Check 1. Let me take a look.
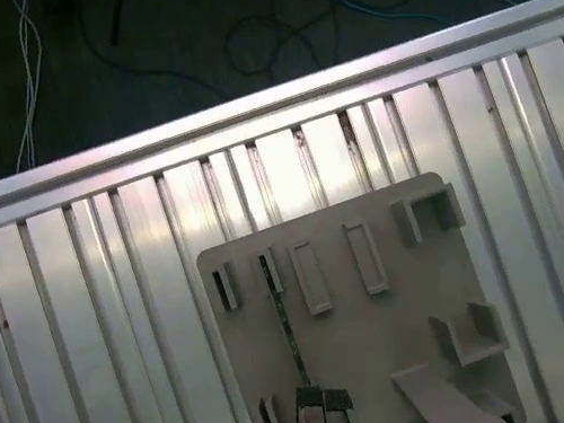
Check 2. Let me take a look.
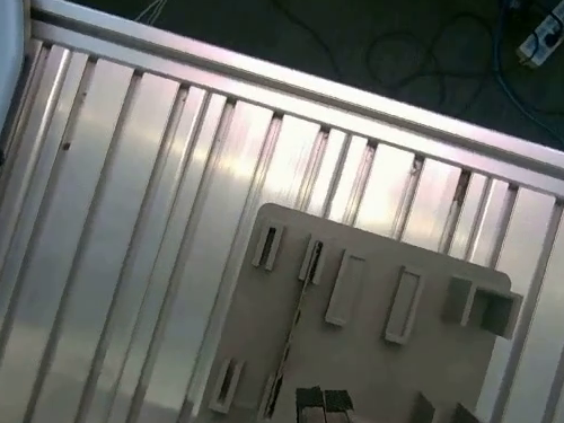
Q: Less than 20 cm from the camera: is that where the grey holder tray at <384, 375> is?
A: No.
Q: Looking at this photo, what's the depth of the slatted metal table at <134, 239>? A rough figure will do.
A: 36 cm.
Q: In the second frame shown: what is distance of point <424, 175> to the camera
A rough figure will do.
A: 36 cm.
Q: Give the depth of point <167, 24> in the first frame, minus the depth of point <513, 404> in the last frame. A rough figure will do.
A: 89 cm.
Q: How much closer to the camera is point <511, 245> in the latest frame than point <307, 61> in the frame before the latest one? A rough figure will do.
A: 86 cm.
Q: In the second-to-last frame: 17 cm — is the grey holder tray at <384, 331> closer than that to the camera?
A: No.
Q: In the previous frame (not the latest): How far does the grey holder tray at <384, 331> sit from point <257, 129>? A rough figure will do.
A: 19 cm.
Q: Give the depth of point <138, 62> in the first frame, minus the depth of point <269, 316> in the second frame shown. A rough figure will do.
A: 88 cm.
